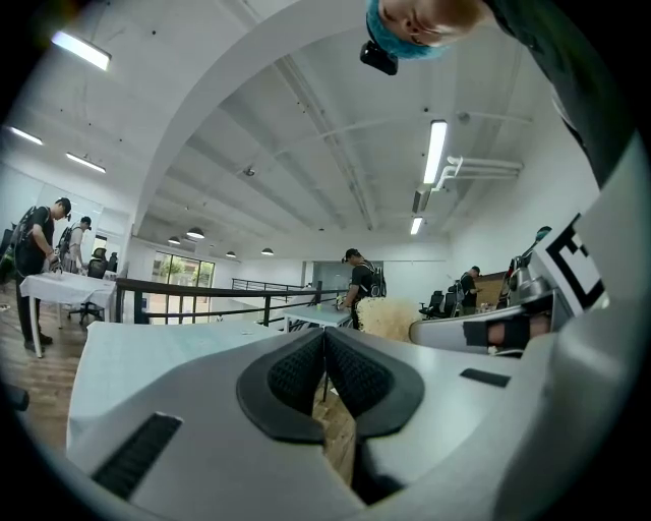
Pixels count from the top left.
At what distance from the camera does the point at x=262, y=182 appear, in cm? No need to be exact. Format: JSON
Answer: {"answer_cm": 371}
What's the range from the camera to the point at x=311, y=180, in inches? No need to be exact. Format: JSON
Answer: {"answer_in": 141}
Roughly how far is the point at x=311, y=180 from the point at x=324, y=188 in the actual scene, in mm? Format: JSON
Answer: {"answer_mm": 447}
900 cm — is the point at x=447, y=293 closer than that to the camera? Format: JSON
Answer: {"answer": true}
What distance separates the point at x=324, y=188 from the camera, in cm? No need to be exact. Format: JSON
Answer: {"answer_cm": 386}
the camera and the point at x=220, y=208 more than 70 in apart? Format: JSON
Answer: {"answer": true}
